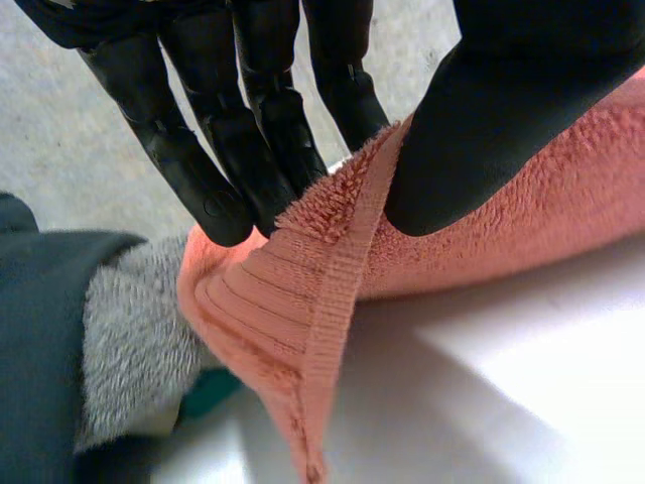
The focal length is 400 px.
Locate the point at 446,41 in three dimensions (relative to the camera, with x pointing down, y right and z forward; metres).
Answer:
(-0.357, 0.216, 0.689)

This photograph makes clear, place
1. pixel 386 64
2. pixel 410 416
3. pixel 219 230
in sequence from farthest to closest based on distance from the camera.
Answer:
pixel 386 64, pixel 410 416, pixel 219 230

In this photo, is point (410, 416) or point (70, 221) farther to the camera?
point (70, 221)

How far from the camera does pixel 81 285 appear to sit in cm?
15.6

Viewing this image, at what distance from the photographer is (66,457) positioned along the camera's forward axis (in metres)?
0.125

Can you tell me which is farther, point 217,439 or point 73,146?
point 73,146

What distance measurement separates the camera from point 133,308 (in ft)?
0.493

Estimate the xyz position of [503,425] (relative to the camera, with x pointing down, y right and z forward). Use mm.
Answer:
(62, 62, 136)

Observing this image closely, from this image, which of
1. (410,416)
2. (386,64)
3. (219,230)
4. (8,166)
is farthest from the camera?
(386,64)

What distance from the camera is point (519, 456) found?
126 millimetres

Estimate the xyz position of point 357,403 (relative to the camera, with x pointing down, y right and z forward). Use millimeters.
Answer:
(66, 14, 165)

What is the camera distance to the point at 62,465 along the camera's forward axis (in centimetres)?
12.4

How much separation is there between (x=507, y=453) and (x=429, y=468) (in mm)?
26

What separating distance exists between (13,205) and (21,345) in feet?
0.881

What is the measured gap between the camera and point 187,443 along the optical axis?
190mm

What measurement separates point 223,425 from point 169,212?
465 mm

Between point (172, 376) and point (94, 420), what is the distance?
0.029 m

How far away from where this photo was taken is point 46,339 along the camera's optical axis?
0.461 ft

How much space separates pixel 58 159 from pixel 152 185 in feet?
0.399

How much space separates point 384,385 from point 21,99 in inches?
23.36

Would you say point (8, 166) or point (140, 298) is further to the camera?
point (8, 166)

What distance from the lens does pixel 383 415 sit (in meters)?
0.156

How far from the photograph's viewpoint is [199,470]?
174 millimetres
